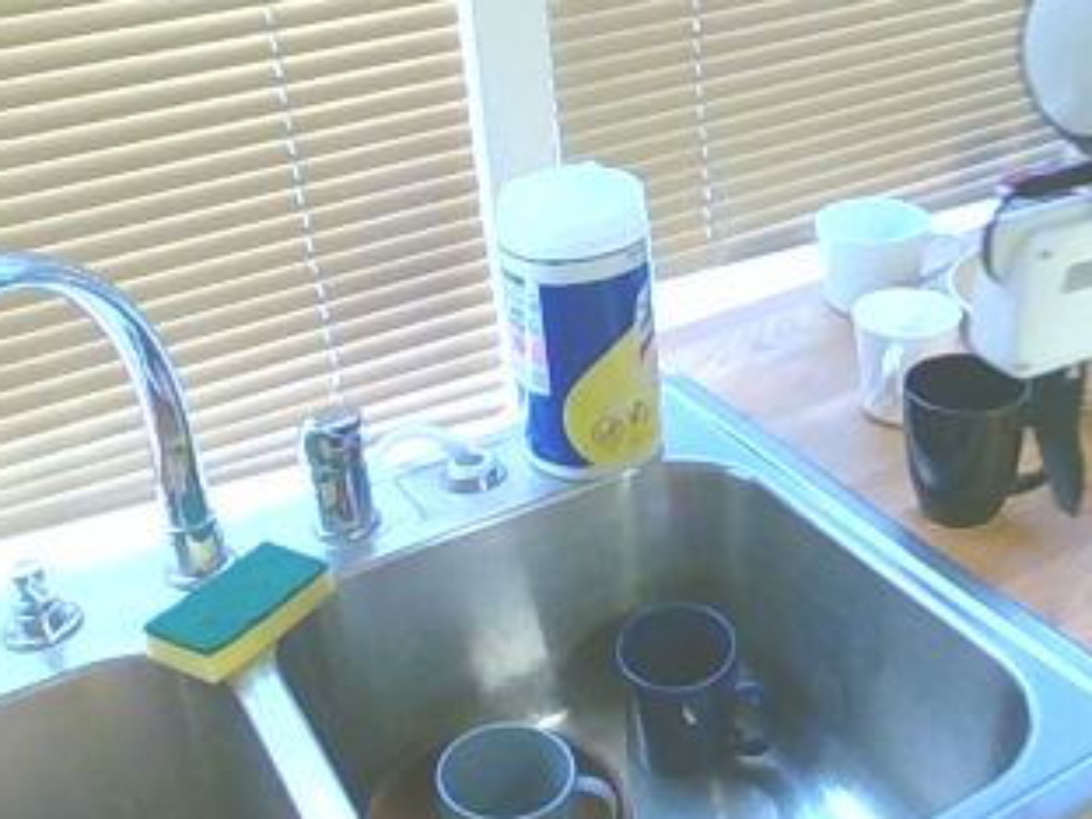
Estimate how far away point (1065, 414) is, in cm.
70.0
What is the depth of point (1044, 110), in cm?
55.2
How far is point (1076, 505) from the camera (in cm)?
72.4
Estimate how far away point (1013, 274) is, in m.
0.649
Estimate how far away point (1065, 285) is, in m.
0.665
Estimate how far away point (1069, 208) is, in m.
0.664
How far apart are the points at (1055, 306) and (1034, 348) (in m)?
0.023
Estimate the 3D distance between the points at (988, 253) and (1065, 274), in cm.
4.1
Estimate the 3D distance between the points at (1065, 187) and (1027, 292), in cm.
5.5
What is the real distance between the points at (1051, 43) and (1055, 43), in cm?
0.2
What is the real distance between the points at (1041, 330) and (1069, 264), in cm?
3.5
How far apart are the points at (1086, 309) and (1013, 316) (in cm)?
4.5
